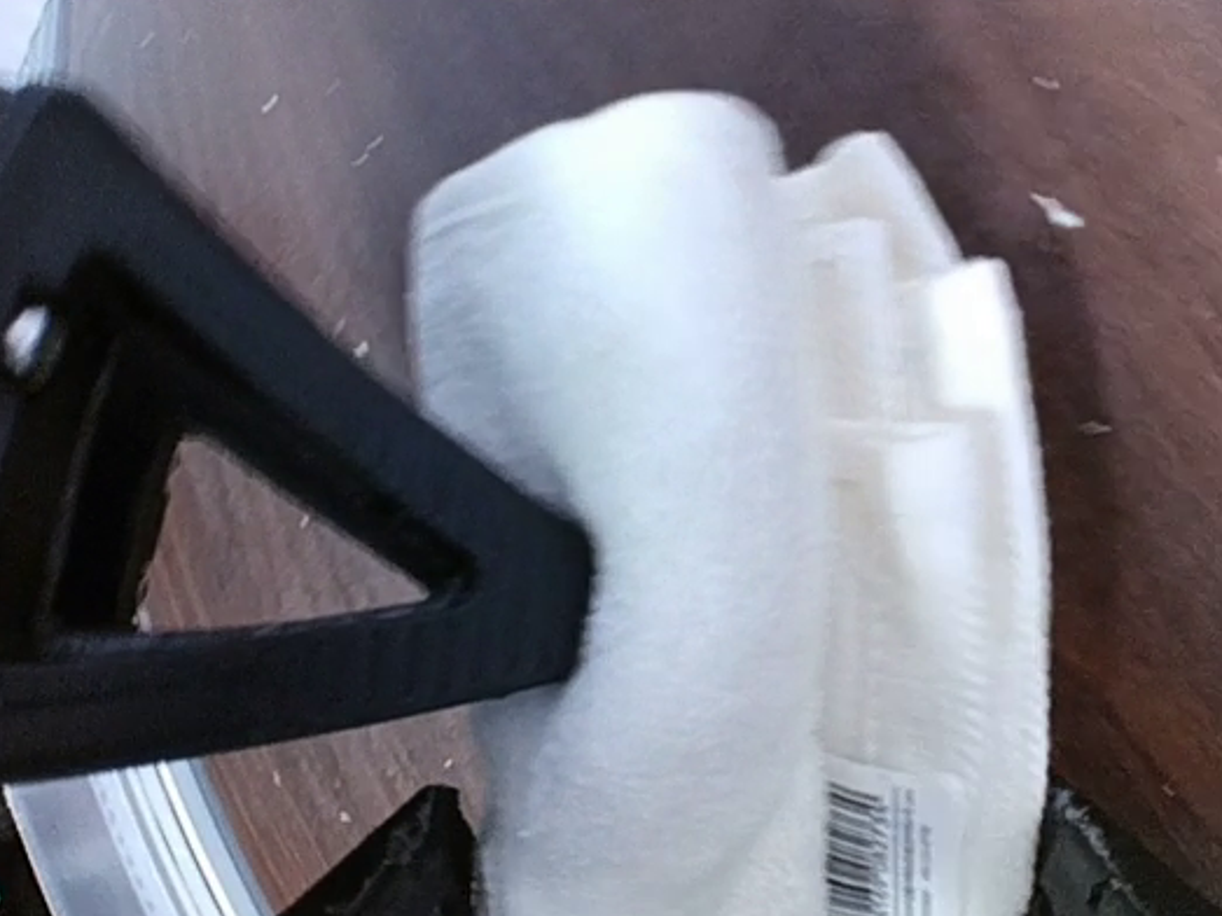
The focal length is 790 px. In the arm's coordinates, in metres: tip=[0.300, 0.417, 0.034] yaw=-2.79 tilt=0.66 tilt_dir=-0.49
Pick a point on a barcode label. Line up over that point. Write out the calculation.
Barcode label: at (893, 823)
Spot straight below the gripper: (744, 833)
Offset right in the picture ≈ 0.018 m
Offset up in the picture ≈ 0.004 m
Picture right, in the arm's axes = (cos(yaw), sin(yaw)) = (cos(-2.79), sin(-2.79)) = (-0.939, -0.344)
Picture up, in the arm's axes = (-sin(yaw), cos(yaw)) = (0.344, -0.939)
Move = offset right × picture right + offset up × picture up = 0.018 × (-0.939, -0.344) + 0.004 × (0.344, -0.939) = (-0.016, -0.010) m
Goal = tip + move = (0.300, 0.417) + (-0.016, -0.010) = (0.284, 0.407) m
Distance to move = √((-0.016)² + (-0.010)²) = 0.019 m
Lined up before the move (within 0.02 m)? 0.019 < 0.02, so yes
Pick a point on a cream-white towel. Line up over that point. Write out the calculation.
Cream-white towel: at (744, 365)
Spot straight below the gripper: (744, 833)
Offset right in the picture ≈ 0.009 m
Offset up in the picture ≈ 0.059 m
Picture right, in the arm's axes = (cos(yaw), sin(yaw)) = (cos(-2.79), sin(-2.79)) = (-0.939, -0.344)
Picture up, in the arm's axes = (-sin(yaw), cos(yaw)) = (0.344, -0.939)
Move = offset right × picture right + offset up × picture up = 0.009 × (-0.939, -0.344) + 0.059 × (0.344, -0.939) = (0.012, -0.058) m
Goal = tip + move = (0.300, 0.417) + (0.012, -0.058) = (0.312, 0.359) m
Distance to move = √(0.012² + (-0.058)²) = 0.059 m
Lined up before the move (within 0.02 m)? 0.059 ≥ 0.02, so no
